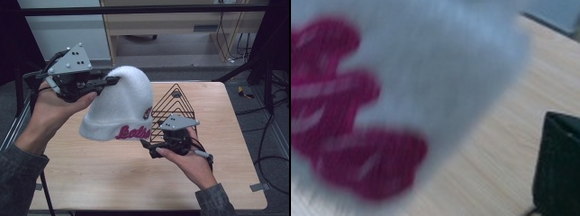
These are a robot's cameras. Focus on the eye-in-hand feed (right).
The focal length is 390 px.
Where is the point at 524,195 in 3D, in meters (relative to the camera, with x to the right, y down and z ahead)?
(0.072, 0.074, 0.352)

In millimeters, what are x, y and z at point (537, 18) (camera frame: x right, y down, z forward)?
(379, -344, 1620)

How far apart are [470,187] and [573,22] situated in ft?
4.38

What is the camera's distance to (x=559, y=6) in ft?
5.07

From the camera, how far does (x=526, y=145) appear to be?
0.40 metres

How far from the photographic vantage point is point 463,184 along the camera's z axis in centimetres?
34.9

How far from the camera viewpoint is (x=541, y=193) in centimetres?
9.8

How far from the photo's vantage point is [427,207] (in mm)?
325

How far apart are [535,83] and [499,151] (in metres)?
0.12

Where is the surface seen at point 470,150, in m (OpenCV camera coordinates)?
(0.030, 0.039, 0.378)

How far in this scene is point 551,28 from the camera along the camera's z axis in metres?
1.60

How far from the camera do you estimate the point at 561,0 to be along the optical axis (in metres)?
1.53

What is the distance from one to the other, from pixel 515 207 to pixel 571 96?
169mm

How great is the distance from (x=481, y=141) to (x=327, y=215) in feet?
0.53

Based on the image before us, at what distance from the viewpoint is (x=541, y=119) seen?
424 mm

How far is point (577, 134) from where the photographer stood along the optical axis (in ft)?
0.29
